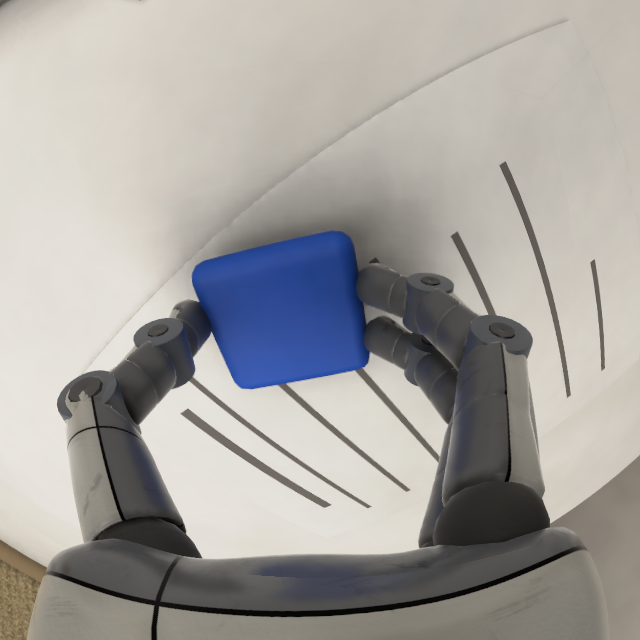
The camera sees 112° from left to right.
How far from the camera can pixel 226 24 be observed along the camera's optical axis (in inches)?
3.59

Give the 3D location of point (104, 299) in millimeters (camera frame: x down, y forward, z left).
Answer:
(-11, 149, 115)

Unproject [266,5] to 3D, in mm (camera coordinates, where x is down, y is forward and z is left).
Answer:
(-127, 88, 22)

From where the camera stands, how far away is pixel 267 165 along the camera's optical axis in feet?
0.409

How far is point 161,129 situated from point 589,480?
0.590 meters

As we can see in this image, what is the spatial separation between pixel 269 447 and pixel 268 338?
115mm

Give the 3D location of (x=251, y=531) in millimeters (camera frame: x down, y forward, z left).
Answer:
(216, 283, 70)

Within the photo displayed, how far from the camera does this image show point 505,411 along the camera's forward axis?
0.051 metres

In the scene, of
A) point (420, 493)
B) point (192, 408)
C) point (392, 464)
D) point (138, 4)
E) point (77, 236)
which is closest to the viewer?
point (138, 4)

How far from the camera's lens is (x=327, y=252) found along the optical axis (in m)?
0.109

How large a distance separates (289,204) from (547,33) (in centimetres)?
15.9

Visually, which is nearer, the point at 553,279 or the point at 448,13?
the point at 448,13

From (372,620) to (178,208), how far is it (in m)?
0.150

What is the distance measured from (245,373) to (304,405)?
6.5 centimetres

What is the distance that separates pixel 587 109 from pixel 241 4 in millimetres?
174

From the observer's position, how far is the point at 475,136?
11.8 cm

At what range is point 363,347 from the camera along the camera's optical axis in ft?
0.432

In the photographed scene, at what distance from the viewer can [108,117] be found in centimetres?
10.5

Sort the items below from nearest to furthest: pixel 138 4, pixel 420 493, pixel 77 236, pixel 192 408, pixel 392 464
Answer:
pixel 138 4, pixel 77 236, pixel 192 408, pixel 392 464, pixel 420 493

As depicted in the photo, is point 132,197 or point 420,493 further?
point 420,493

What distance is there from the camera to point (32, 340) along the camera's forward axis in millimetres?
159

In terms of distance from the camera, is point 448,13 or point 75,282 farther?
point 75,282

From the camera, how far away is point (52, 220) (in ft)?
0.409
